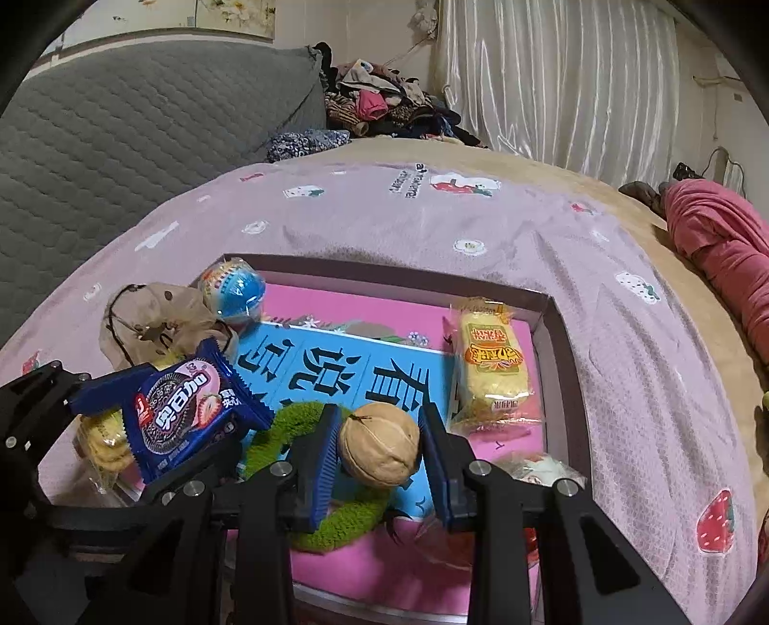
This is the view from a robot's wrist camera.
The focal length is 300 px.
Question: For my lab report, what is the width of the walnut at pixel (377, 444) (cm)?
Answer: 3.0 centimeters

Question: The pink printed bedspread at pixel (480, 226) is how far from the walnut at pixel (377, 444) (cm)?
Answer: 32.7 centimeters

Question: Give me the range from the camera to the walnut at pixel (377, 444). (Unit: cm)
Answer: 9.6 centimeters

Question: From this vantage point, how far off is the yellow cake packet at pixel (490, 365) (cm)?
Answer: 15.8 centimeters

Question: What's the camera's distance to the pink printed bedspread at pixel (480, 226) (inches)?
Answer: 13.4 inches

